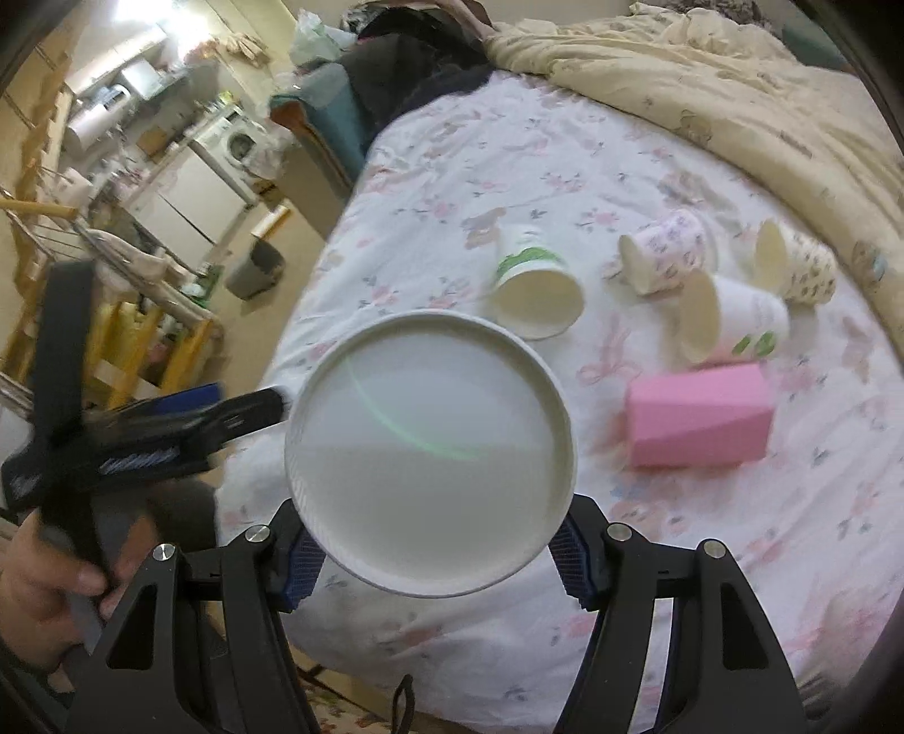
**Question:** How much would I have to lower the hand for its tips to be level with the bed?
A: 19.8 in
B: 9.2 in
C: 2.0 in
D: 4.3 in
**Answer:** D

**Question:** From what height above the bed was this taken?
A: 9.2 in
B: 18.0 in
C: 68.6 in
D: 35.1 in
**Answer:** A

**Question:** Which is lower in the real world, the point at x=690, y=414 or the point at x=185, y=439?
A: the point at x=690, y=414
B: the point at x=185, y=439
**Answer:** A

